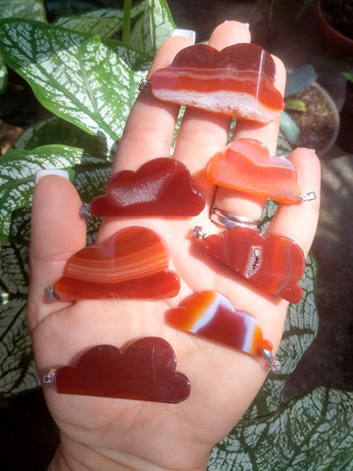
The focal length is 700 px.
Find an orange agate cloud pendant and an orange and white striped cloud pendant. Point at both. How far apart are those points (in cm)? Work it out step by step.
Orange agate cloud pendant: at (126, 374), depth: about 25.4 cm
Orange and white striped cloud pendant: at (222, 81), depth: about 27.5 cm
Gap across the image: about 11.5 cm
Depth gap = 27.5 - 25.4 = 2.1 cm
Distance = sqrt(gap across the image^2 + depth gap^2) = sqrt(11.5^2 + 2.1^2) = 11.7 cm
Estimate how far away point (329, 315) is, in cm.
39.2
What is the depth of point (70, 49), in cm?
29.8
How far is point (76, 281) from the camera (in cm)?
26.0
